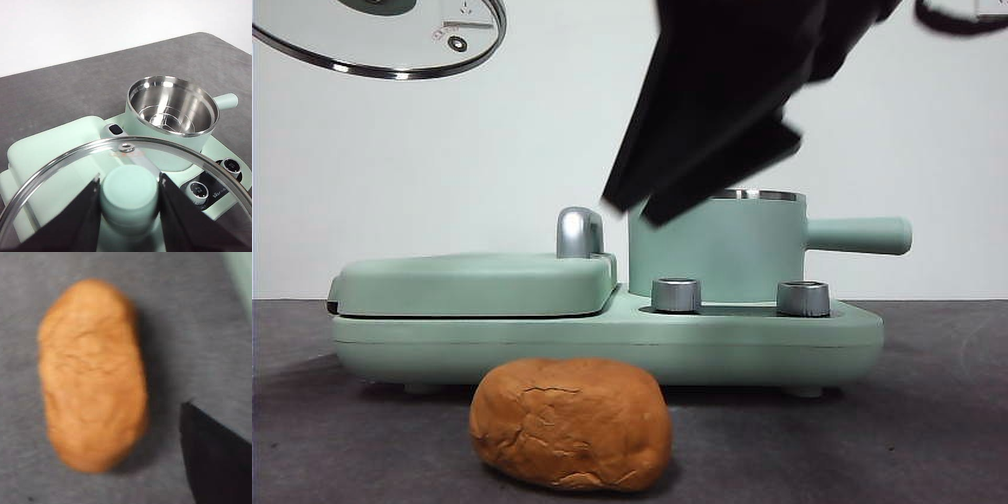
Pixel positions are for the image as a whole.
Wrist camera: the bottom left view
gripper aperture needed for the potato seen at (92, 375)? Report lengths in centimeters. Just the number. 5
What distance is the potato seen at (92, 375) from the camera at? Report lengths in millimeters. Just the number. 204
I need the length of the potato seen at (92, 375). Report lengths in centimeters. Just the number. 9
